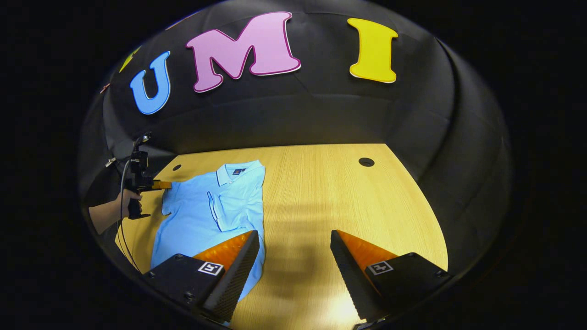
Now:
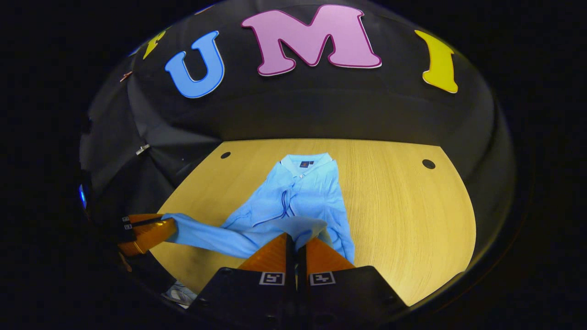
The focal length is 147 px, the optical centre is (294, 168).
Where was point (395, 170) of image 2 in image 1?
[324, 170]
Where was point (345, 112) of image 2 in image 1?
[272, 119]
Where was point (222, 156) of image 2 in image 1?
[173, 169]
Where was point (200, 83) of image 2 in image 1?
[152, 100]
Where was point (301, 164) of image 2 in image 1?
[234, 172]
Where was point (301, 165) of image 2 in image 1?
[234, 172]
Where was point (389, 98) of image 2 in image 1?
[314, 99]
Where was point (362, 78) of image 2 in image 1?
[282, 84]
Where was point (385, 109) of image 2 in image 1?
[312, 111]
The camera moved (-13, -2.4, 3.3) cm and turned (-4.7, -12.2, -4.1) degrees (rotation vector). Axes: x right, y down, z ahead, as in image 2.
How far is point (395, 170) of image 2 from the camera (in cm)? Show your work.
In image 1: (324, 170)
Lens distortion: too large to triangulate
Depth by eye ≈ 38.4 cm
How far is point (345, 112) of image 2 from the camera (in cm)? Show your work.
In image 1: (272, 119)
Lens distortion: too large to triangulate
Depth by eye ≈ 44.9 cm
